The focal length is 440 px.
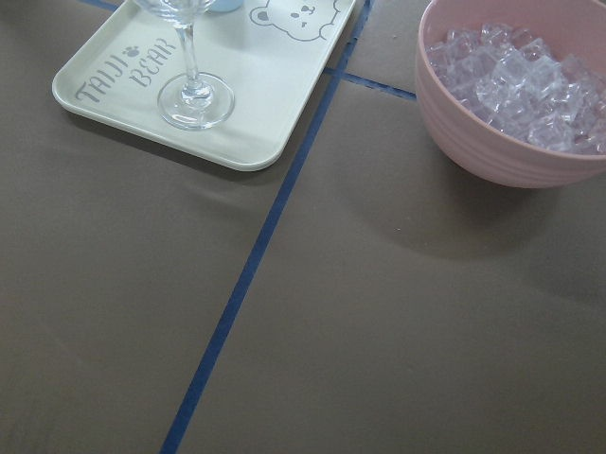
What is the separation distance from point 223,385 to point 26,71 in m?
0.351

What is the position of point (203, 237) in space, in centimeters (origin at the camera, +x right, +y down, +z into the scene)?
(-7.9, 0.7, 34.8)

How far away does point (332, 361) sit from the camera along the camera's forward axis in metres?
0.310

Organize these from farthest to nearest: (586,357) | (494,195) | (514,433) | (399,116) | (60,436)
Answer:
1. (399,116)
2. (494,195)
3. (586,357)
4. (514,433)
5. (60,436)

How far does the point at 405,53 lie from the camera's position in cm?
46.7

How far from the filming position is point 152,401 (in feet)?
0.948

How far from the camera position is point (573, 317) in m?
0.338

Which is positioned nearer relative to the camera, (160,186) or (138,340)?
(138,340)

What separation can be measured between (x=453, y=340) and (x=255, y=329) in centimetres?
14.5

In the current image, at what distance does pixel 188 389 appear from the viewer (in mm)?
294

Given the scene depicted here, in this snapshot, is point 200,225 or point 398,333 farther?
point 200,225

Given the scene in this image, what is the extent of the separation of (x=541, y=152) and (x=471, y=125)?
0.049 metres

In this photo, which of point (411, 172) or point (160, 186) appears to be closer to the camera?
point (160, 186)

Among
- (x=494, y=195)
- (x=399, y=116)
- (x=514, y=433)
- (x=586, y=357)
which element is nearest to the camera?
(x=514, y=433)

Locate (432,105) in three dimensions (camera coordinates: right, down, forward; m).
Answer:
(0.098, -0.094, 0.334)

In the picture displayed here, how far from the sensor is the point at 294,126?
1.302 feet

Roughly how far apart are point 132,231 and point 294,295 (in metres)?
0.137

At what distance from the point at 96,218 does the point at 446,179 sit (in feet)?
0.975

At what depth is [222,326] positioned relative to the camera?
0.316 meters

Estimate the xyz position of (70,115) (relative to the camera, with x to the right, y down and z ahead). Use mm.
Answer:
(-210, -102, 396)

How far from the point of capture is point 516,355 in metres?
0.321

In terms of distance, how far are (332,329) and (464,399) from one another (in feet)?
0.334

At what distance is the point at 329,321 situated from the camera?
1.061ft
